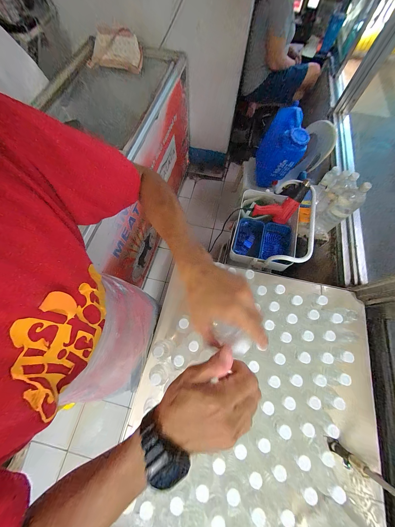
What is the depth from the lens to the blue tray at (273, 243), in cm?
89.1
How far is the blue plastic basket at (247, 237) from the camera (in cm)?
90.9
